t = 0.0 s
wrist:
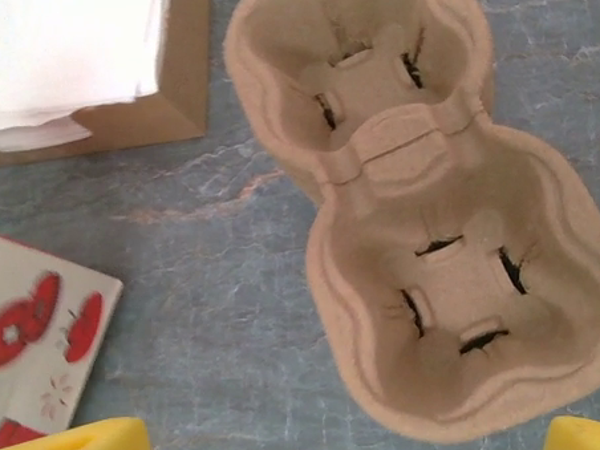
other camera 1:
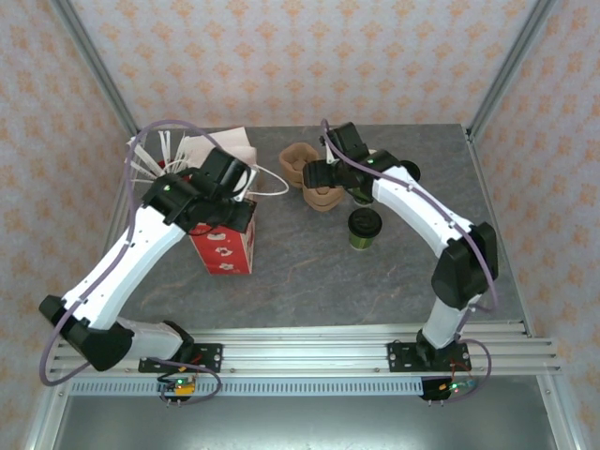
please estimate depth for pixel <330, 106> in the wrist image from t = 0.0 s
0.257 meters
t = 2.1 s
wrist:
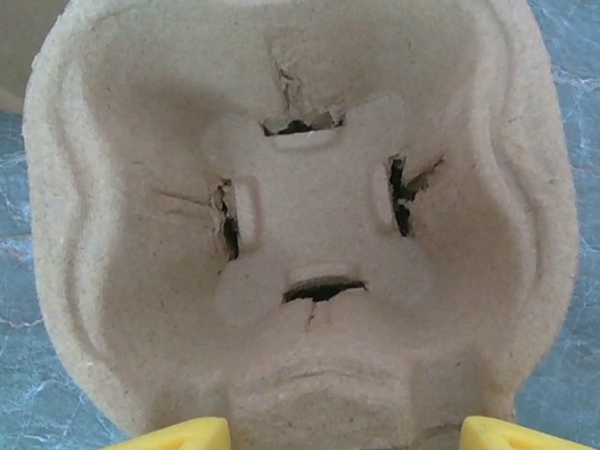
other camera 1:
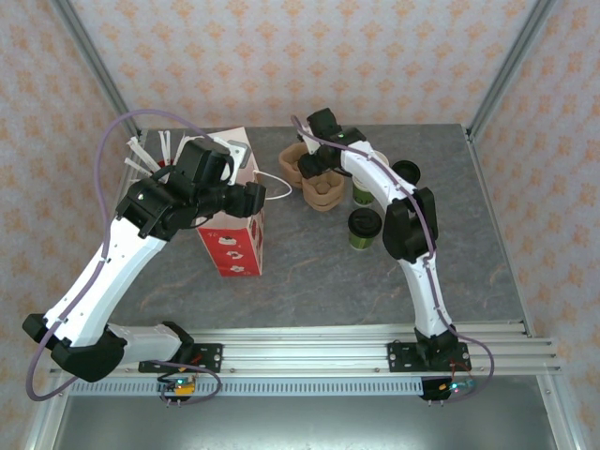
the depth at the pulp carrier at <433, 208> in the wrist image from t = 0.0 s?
0.205 meters
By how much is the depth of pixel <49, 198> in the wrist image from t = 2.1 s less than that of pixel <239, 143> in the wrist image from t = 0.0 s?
0.242 meters
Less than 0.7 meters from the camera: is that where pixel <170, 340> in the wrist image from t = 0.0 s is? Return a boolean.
true
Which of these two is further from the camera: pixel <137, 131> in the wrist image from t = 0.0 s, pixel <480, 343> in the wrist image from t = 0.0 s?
pixel <137, 131> in the wrist image from t = 0.0 s
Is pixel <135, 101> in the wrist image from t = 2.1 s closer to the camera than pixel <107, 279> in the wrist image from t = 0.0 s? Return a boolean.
true
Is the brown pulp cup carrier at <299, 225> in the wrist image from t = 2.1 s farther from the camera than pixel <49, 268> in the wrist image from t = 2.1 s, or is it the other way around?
the brown pulp cup carrier at <299, 225> in the wrist image from t = 2.1 s
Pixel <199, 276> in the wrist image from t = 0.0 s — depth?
0.330 meters
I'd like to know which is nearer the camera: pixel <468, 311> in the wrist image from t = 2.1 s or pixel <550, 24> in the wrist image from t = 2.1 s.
pixel <468, 311> in the wrist image from t = 2.1 s
